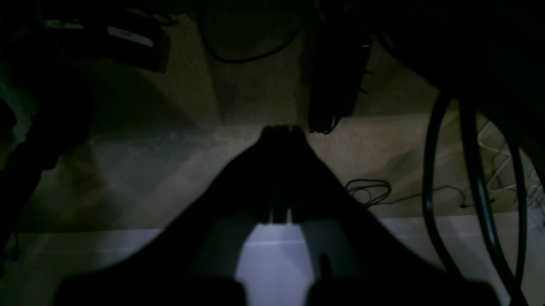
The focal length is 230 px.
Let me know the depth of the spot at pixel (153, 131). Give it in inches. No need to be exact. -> The spot at pixel (153, 131) sits about 31 in away.
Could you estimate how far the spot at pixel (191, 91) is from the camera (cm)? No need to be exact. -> Around 69 cm.
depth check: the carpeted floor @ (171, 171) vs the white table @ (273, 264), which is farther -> I'd go with the white table.
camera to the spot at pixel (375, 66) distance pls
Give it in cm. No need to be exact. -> That's 68 cm.
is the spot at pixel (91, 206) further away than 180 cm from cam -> nope
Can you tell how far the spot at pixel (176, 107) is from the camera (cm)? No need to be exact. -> Its depth is about 73 cm.
